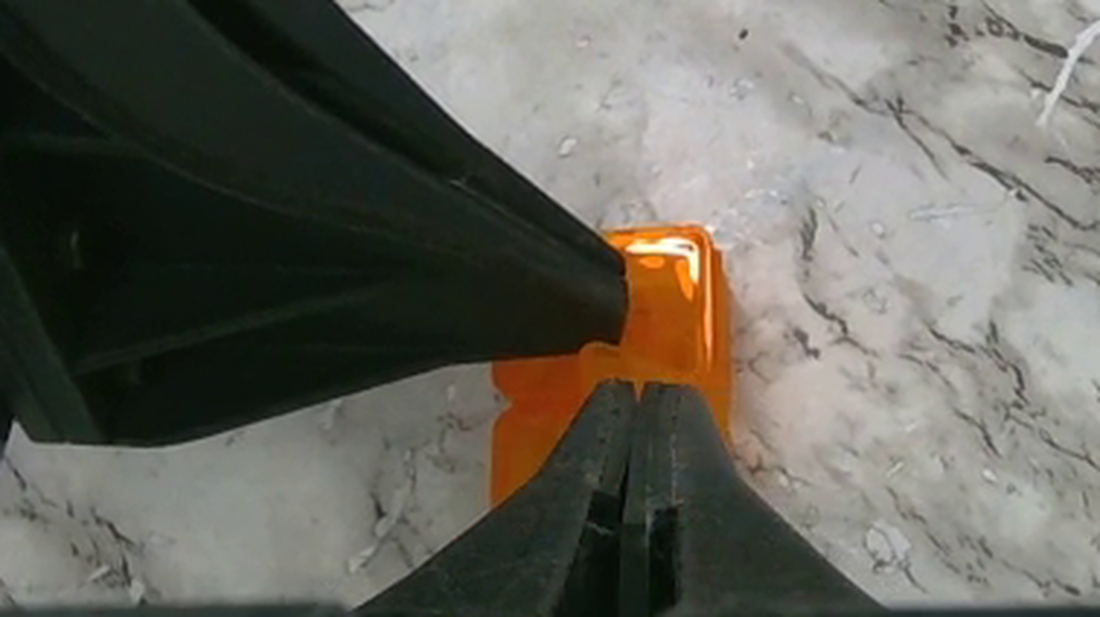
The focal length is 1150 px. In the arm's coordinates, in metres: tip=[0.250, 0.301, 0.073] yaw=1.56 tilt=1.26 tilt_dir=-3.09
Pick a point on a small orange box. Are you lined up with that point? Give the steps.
Small orange box: at (673, 341)
Where the gripper would land if it went straight down: (716, 483)
Offset right in the image: about -0.002 m
Offset up in the image: about 0.019 m
Image right, in the arm's axes = (cos(yaw), sin(yaw)) = (cos(1.56), sin(1.56)) = (0.011, 1.000)
Image up, in the arm's axes = (-sin(yaw), cos(yaw)) = (-1.000, 0.011)
Move = offset right * image right + offset up * image up = -0.002 * (0.011, 1.000) + 0.019 * (-1.000, 0.011) = (-0.019, -0.002) m
Target = tip + move = (0.250, 0.301) + (-0.019, -0.002) = (0.231, 0.299) m
Length of the move = sqrt((-0.019)^2 + (-0.002)^2) = 0.019 m
Lined up (within 0.02 m)? 0.019 < 0.02, so yes
